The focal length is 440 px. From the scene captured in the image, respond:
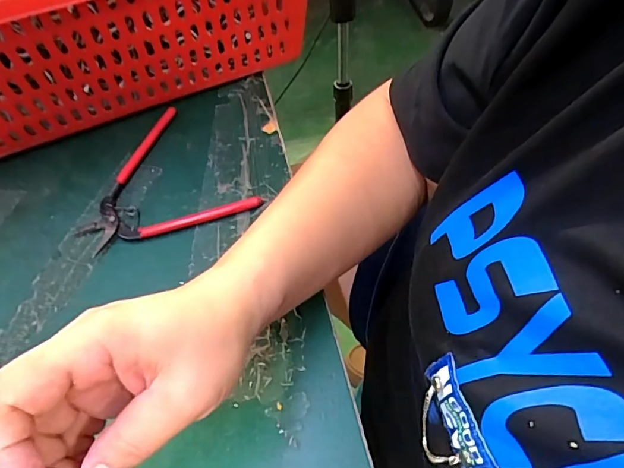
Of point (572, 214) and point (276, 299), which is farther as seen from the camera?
point (276, 299)

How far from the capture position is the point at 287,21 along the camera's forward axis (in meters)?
0.426

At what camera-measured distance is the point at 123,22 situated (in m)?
0.350

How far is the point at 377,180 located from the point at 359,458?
168 millimetres

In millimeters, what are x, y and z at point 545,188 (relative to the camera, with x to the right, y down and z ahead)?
(93, -18, 175)

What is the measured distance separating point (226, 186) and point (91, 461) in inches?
9.51

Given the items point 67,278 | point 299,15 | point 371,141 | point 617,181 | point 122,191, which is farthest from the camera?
point 299,15

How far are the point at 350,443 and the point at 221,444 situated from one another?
0.078 meters

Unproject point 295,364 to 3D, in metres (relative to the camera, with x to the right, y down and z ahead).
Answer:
(-0.011, 0.086, 0.292)

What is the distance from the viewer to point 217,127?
1.390 feet

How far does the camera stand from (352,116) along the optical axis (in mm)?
315

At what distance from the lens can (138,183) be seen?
1.280 ft

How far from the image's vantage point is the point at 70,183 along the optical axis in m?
0.399

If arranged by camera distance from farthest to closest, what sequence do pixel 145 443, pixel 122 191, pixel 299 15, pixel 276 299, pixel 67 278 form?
pixel 299 15
pixel 122 191
pixel 67 278
pixel 276 299
pixel 145 443

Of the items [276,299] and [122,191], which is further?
[122,191]

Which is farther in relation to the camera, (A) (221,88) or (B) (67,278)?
(A) (221,88)

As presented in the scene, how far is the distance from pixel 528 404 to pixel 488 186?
94 millimetres

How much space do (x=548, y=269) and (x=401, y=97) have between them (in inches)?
6.37

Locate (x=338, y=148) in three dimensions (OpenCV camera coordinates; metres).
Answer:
(0.018, -0.057, 0.295)

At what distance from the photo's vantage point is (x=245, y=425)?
0.272m

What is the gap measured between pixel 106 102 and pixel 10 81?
7.5cm

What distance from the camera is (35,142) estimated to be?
407 mm

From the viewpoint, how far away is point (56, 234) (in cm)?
36.6
